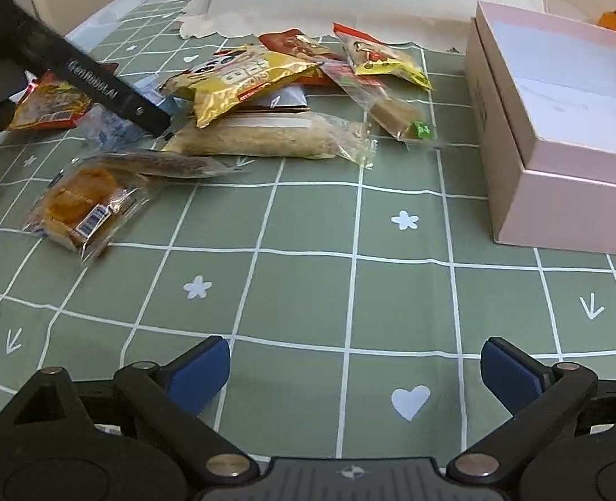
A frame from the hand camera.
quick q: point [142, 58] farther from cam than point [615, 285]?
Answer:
Yes.
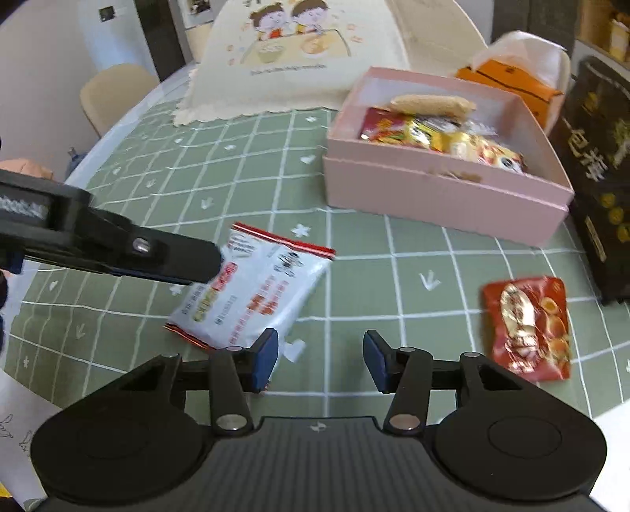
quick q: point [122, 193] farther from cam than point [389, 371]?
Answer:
Yes.
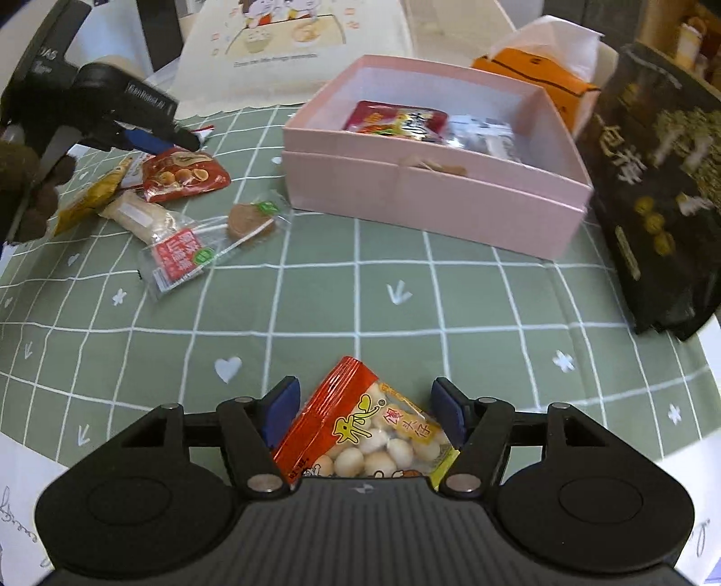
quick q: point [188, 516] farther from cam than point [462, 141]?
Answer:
No.
